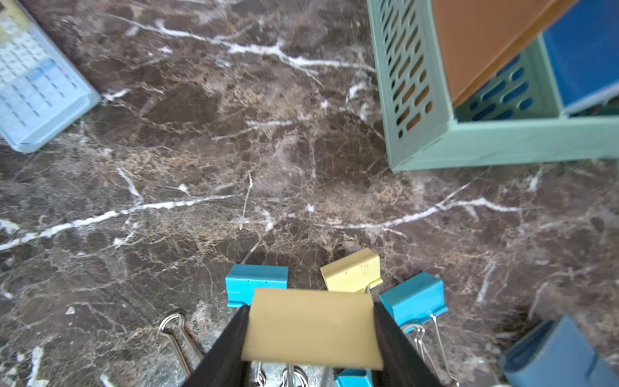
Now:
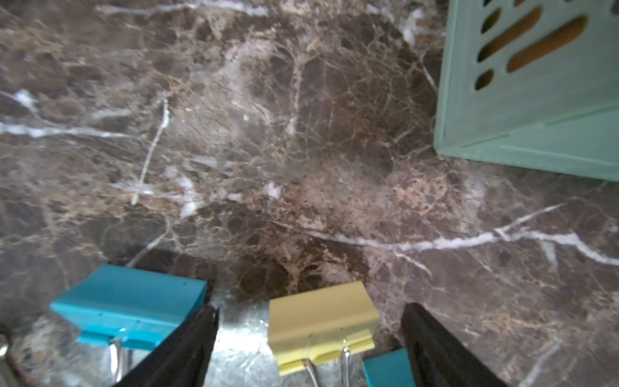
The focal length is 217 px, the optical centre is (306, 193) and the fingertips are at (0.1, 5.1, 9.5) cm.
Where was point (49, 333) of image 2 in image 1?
[205, 309]
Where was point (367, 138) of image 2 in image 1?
[353, 171]
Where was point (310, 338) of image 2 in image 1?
[347, 274]
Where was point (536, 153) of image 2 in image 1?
[442, 159]
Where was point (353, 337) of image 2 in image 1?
[369, 276]
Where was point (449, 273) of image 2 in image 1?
[416, 234]
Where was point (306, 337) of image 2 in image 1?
[344, 273]
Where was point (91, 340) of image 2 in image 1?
[235, 304]
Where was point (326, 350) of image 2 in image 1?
[358, 288]
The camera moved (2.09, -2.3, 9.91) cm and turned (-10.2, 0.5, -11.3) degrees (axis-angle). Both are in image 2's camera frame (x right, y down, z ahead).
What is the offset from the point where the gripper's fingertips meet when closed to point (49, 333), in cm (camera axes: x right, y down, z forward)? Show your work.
Match in image 1: (205, 309)
Lens distortion: small
With the camera's turn undone = (205, 309) rotated by (10.2, -0.5, 11.3) degrees = (194, 244)
Disparity in x = 194 - 49 = 145 px
Pixels from centre = 194 - 306 = -112 px
Depth = (focal length * move right - pixels from centre * move ahead) / disparity = (217 * 2.09 - (-112) * 9.91) / 145 = (453.53 - (-1109.92)) / 145 = 1563.45 / 145 = 10.8 cm
Right of the camera ~ -12.8 cm
Down from the camera ~ 6.5 cm
Offset = (right, down, depth) - fingertips = (-12.8, 6.5, 10.8) - (0.1, 5.1, 9.5) = (-12.9, 1.4, 1.3) cm
Between the fingers? no
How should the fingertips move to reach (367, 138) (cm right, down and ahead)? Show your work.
Match in image 1: (353, 171)
Lens distortion: small
With the camera's turn undone = (353, 171) rotated by (10.2, -0.5, 11.3) degrees = (360, 141)
Disparity in x = 360 - 367 = -7 px, too small to triangulate
Depth ~ 11.8 cm
Right of the camera ~ 3.3 cm
Down from the camera ~ -2.8 cm
Offset = (right, down, depth) - fingertips = (3.3, -2.8, 11.8) - (0.1, 5.1, 9.5) = (3.2, -7.9, 2.3) cm
Between the fingers? no
